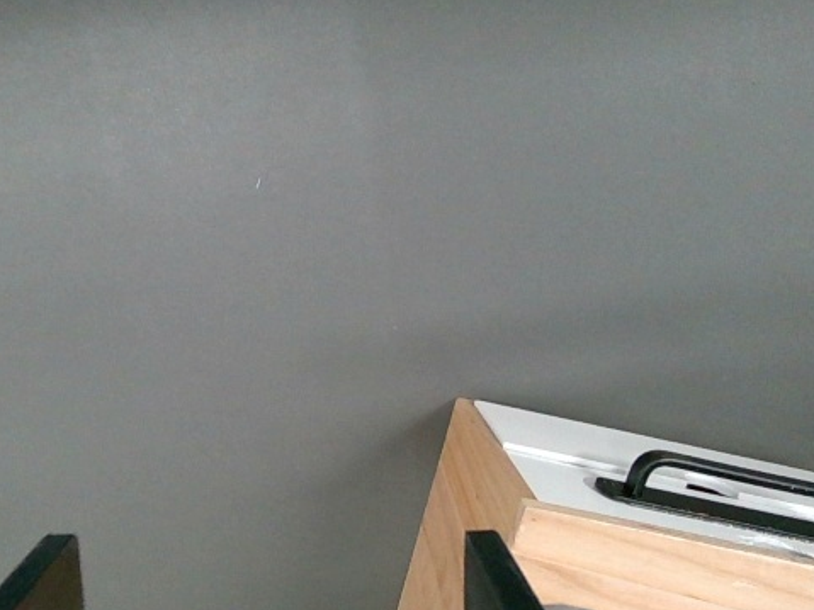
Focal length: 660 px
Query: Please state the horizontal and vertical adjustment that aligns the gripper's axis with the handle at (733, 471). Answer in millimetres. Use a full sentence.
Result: To line the gripper up with the handle at (733, 471) in its own frame, it should move 282mm to the right and 55mm down.
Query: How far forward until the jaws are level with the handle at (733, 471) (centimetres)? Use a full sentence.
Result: The gripper's remaining advance to be level with the handle at (733, 471) is 25.9cm.
